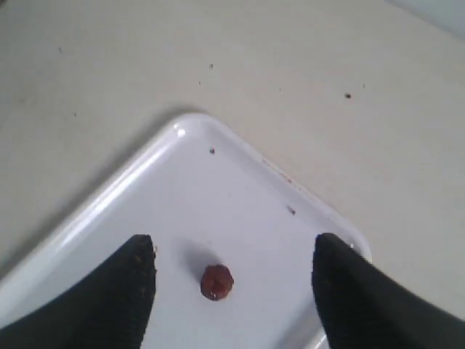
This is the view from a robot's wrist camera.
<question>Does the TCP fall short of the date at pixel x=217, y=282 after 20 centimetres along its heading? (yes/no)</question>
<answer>No.</answer>
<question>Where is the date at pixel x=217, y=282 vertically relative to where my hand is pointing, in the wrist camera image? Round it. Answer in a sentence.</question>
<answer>You need 9 centimetres down.</answer>
